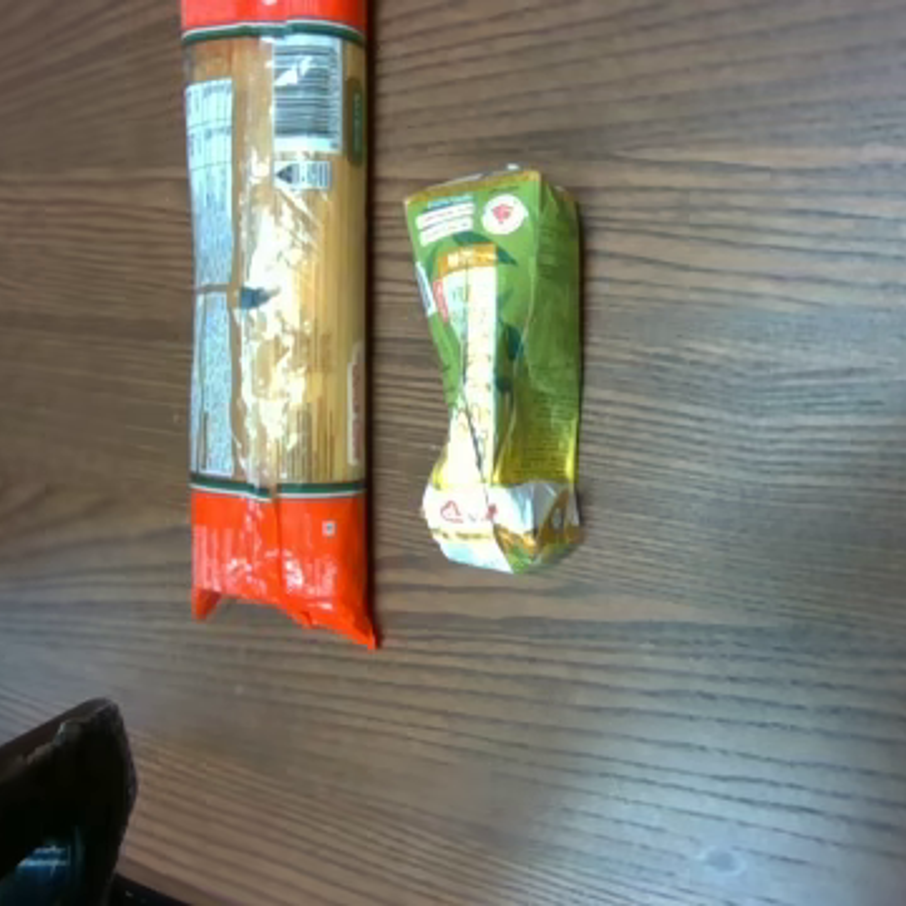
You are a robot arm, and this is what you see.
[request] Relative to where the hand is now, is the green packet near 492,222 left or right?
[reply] Left, I think.
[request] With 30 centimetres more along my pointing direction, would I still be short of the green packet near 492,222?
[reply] nope
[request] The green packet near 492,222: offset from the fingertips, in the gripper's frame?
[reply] Move 1.1 centimetres to the left, 2.7 centimetres up and 20.9 centimetres forward.
